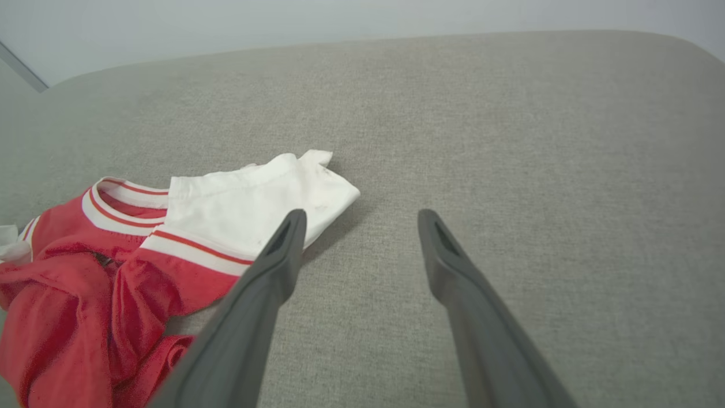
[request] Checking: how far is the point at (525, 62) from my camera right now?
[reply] 30.6cm
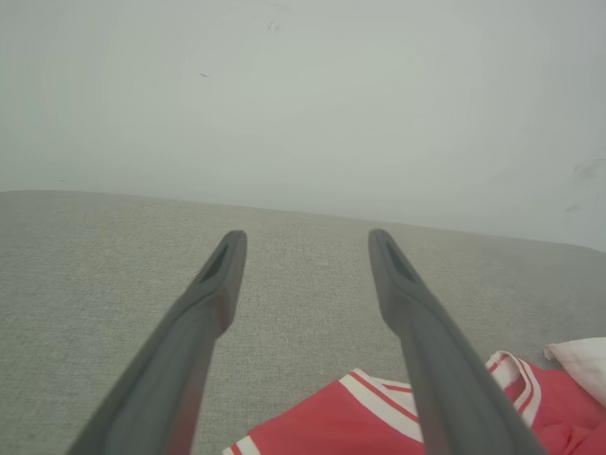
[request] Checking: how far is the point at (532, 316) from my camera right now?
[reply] 32.3cm
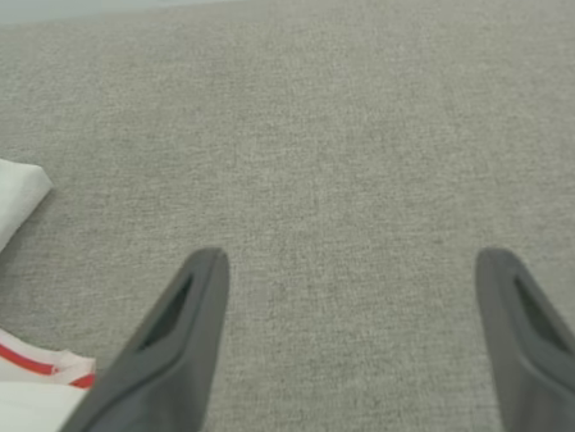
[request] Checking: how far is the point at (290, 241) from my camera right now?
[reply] 24.1cm
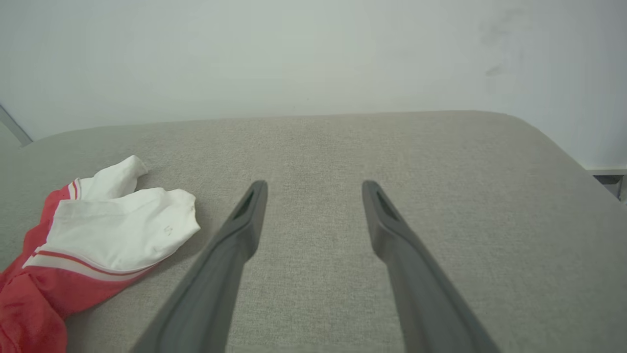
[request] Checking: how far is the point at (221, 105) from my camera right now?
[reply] 64.4cm
